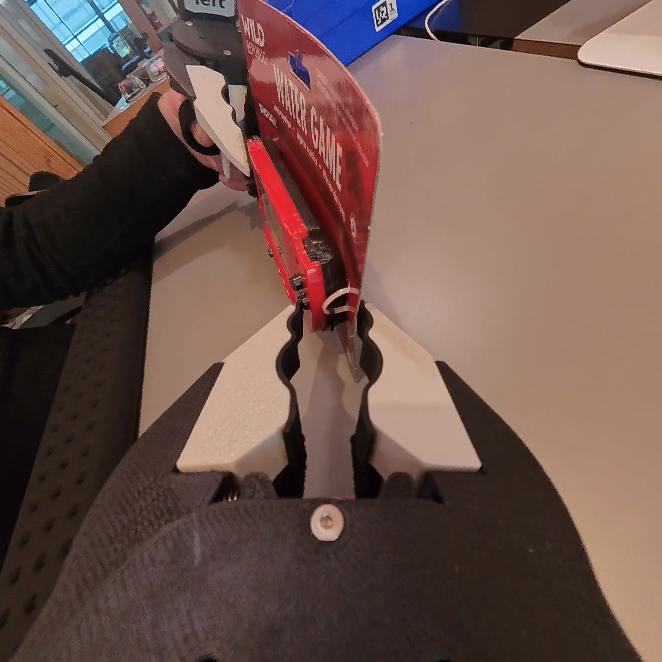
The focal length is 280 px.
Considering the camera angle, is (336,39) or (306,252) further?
(336,39)

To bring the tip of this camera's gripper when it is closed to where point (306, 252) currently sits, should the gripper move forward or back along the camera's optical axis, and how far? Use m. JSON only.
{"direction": "back", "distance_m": 0.029}

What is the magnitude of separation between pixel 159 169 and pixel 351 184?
32.3 cm

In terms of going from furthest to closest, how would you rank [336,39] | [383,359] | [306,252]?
[336,39]
[306,252]
[383,359]

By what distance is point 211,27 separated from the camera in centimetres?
23.0

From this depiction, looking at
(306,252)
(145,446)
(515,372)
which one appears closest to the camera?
(145,446)

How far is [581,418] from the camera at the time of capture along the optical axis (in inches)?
5.10

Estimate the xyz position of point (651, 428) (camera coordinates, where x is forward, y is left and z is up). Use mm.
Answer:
(119, -137, -42)

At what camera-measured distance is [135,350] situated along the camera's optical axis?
0.944ft

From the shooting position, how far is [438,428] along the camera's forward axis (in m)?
0.071

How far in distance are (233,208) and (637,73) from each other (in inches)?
16.22

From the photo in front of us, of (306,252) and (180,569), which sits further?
(306,252)

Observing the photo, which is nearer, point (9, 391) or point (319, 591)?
point (319, 591)

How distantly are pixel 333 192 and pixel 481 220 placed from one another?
152 millimetres

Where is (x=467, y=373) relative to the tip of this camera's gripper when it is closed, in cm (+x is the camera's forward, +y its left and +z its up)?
(0.7, -7.8, -3.9)

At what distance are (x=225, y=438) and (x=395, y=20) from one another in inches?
26.61

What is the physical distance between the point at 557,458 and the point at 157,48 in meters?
5.278

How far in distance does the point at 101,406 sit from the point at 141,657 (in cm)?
27.2

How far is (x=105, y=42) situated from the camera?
398.2 centimetres

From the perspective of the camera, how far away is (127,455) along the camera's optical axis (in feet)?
0.210

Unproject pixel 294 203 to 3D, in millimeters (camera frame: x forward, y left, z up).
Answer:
(143, 19, 66)

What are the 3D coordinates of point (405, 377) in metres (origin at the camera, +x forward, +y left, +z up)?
(0.087, -0.023, -0.015)

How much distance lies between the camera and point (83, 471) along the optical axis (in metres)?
0.210

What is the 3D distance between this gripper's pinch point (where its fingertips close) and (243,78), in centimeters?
22.8

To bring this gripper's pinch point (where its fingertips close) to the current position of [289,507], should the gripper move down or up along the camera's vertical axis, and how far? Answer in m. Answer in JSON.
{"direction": "down", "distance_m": 0.048}

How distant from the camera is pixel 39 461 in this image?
23.6 centimetres

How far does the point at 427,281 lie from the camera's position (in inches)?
7.91
